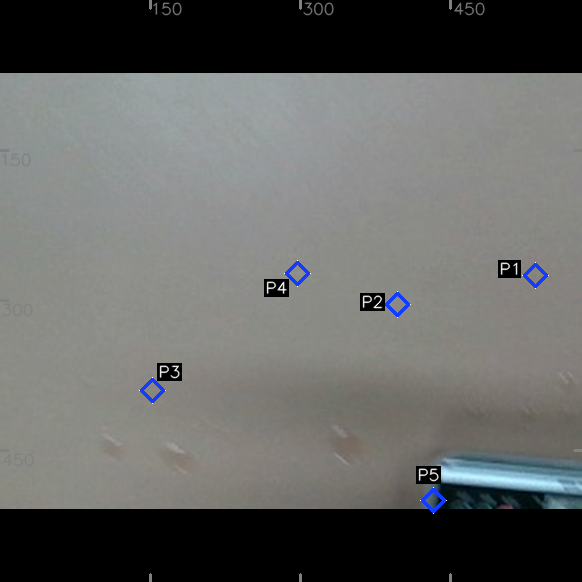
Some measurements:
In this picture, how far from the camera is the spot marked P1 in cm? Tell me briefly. 46.7 centimetres or so.
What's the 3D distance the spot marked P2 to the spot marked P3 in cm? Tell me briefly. 16.1 centimetres or so.
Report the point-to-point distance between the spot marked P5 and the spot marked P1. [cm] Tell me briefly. ~15.3 centimetres
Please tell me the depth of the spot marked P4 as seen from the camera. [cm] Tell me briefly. Maybe 47.3 centimetres.
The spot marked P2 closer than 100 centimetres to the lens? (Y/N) Y.
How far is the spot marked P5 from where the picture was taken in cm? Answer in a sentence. It's about 46.8 centimetres away.
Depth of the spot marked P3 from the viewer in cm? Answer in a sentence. It's 48.5 centimetres away.
